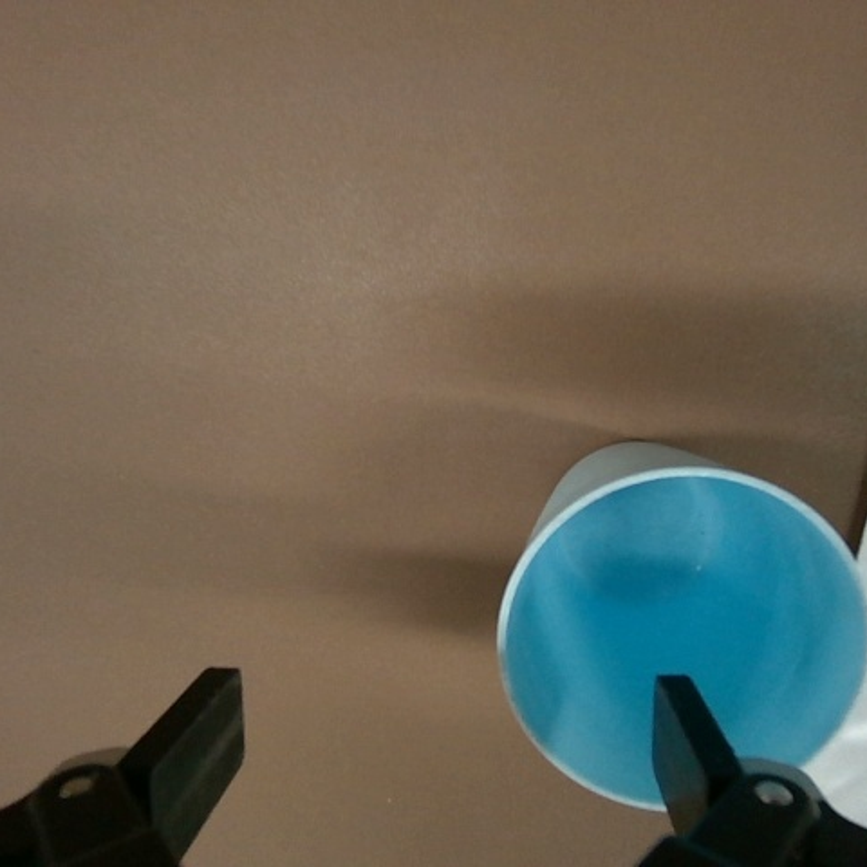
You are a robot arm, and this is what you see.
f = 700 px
fingertip move to the small light-blue tapered plastic cup at (x=665, y=564): 66 mm right; 17 mm up; 63 mm forward
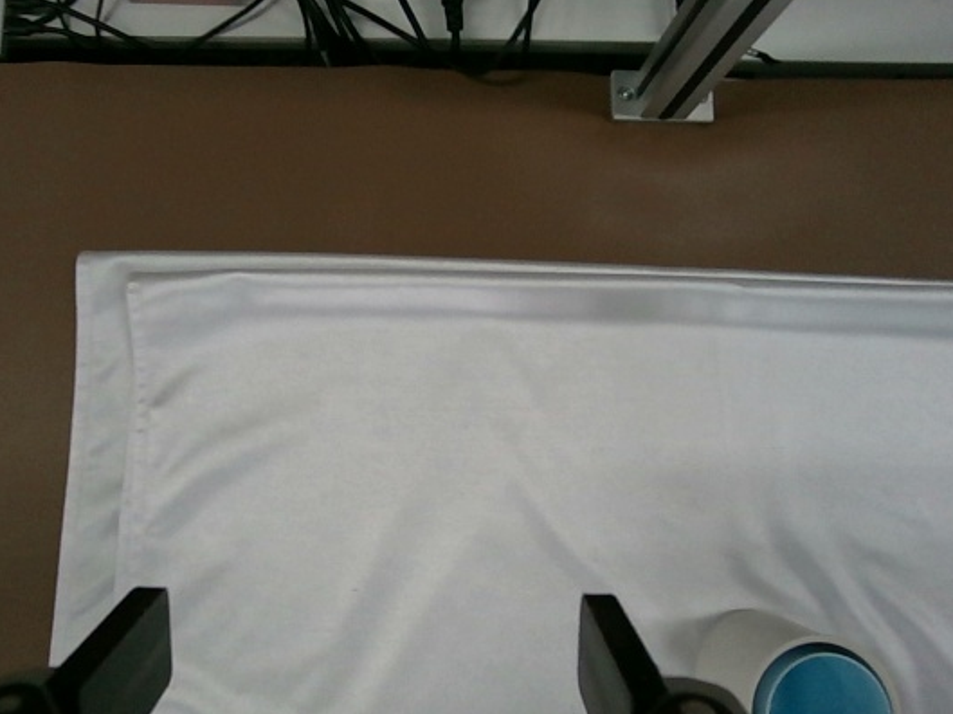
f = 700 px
fingertip move to the blue cup at (x=813, y=686): 243 mm right; 152 mm down; 235 mm forward
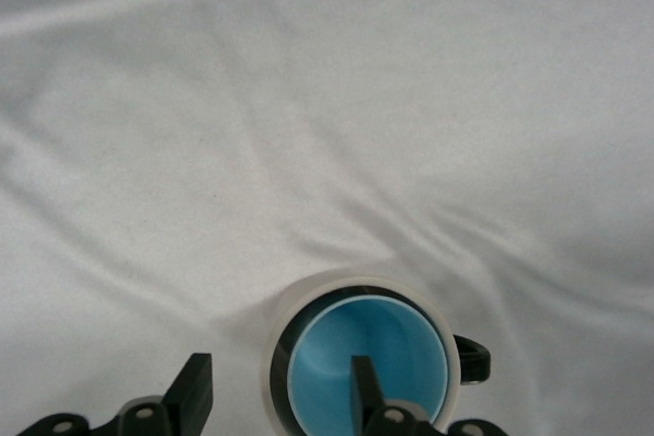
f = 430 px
fingertip move to the cloth at (x=187, y=137): 67 mm left; 110 mm up; 119 mm forward
